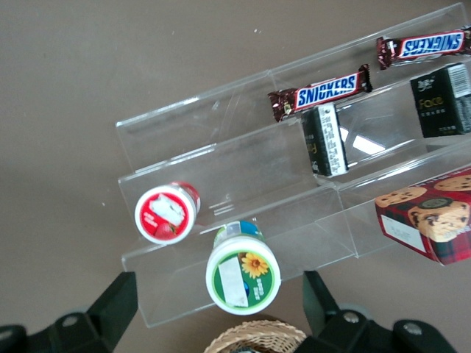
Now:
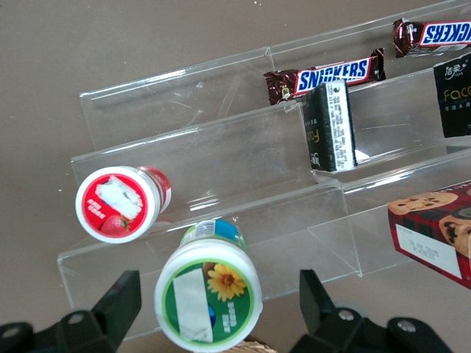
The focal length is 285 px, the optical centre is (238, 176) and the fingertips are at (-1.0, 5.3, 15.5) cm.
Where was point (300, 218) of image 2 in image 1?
[305, 214]
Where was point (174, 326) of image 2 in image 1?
[221, 297]
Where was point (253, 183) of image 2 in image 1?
[266, 188]
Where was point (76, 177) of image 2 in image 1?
[123, 194]
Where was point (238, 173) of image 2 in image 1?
[253, 180]
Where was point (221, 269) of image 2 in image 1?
[250, 256]
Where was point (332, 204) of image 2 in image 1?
[330, 202]
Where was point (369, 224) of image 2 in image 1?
[363, 215]
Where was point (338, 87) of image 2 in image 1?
[328, 109]
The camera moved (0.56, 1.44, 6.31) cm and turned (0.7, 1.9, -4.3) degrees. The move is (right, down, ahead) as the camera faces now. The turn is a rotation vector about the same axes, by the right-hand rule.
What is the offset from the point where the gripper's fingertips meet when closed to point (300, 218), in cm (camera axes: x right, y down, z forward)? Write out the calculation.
Match in image 1: (305, 214)
Lens distortion: small
Corrected for the turn = (305, 214) rotated by (-0.7, -1.9, 4.3) degrees = (292, 222)
Shift in x = 292 − 300 = -8 px, too small to triangulate
Estimated depth ≈ 23.2 cm
Right of the camera = (x − centre x) × depth ÷ focal length = (300 − 238) × 23.2 ÷ 285 = 5.0 cm
Down from the camera = (y − centre y) × depth ÷ focal length = (218 − 176) × 23.2 ÷ 285 = 3.4 cm
From the fingertips = (right, down, depth) − fingertips = (5.0, 3.4, 23.2) − (-1.0, 5.3, 15.5) = (6.0, -1.9, 7.7) cm
Is that point where the fingertips would close? no
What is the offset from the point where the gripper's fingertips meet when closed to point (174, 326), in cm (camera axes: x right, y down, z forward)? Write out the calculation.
Match in image 1: (221, 297)
Lens distortion: small
Corrected for the turn = (221, 297) rotated by (-0.7, -1.9, 4.3) degrees = (202, 300)
Shift in x = 202 − 174 = 28 px
Pixels from centre = 202 − 238 = -36 px
Depth = (focal length × move right − pixels from centre × move ahead) ÷ shift = (285 × 0.56 − (-36) × 6.31) ÷ 28 = (159.6 − (-227.16)) ÷ 28 = 386.76 ÷ 28 = 13.8 cm
Right of the camera ≈ -3.2 cm
Down from the camera ≈ 7.4 cm
From the fingertips = (right, down, depth) − fingertips = (-3.2, 7.4, 13.8) − (-1.0, 5.3, 15.5) = (-2.2, 2.1, -1.7) cm
Is that point where the fingertips would close? maybe
